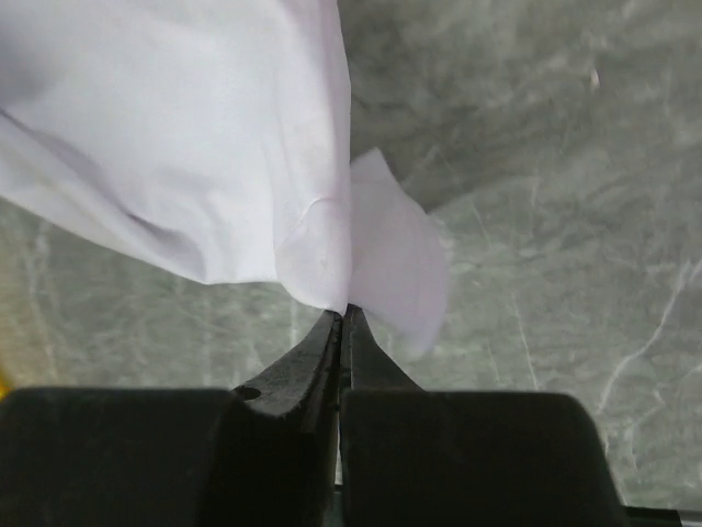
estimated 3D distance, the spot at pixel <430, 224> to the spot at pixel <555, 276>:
7.9 centimeters
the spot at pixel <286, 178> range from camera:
27.5 centimeters
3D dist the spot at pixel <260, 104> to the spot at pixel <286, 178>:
4.7 centimeters
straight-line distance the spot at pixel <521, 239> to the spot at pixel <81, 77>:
31.5 centimeters
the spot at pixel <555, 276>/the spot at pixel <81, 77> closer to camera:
the spot at pixel <555, 276>
